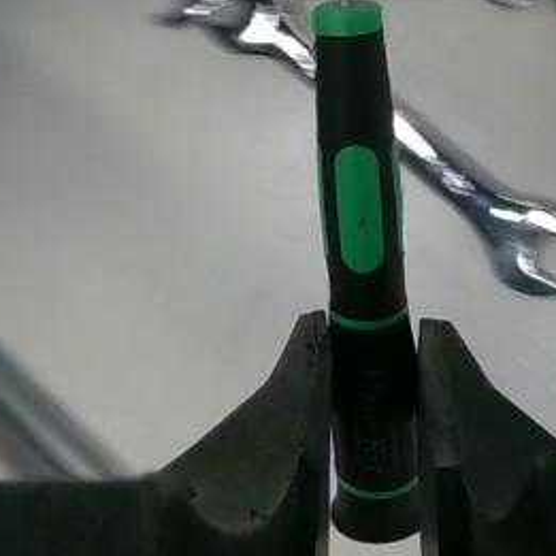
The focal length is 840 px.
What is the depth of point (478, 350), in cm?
26.5
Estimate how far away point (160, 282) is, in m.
0.32
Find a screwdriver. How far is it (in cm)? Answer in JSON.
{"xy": [361, 222], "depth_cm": 13.1}
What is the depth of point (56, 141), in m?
0.33
